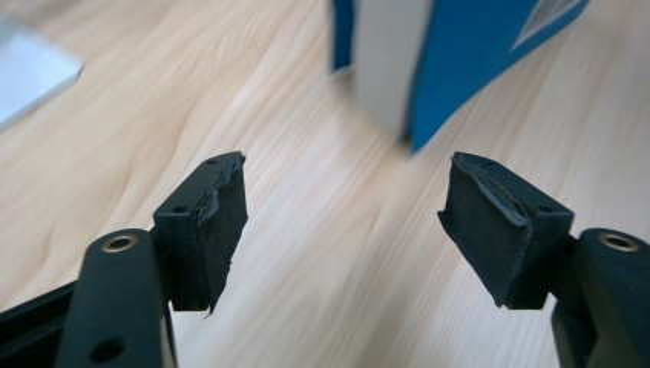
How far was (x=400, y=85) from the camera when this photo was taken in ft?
0.50

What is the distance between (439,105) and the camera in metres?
0.16

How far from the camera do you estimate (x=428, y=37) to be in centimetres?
12.6

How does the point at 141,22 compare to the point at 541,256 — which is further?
the point at 141,22

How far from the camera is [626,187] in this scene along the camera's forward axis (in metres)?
0.15

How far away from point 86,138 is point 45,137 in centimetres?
2.8

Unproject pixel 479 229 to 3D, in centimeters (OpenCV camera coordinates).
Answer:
(3.8, 1.1, 8.1)

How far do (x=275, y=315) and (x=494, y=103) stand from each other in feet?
0.53

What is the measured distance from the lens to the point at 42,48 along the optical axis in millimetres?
252

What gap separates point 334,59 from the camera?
0.20 metres

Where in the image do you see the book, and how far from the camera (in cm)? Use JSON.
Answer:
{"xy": [451, 62], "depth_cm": 14.5}

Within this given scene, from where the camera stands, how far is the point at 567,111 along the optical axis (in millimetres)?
181

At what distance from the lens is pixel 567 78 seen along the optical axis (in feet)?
0.63

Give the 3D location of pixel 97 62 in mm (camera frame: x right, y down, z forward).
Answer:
(-165, -89, 239)

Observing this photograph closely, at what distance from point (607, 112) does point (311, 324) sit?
0.620 feet

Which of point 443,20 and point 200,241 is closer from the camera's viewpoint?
point 200,241

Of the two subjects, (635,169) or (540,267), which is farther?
(635,169)

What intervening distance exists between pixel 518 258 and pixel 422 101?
0.328 ft
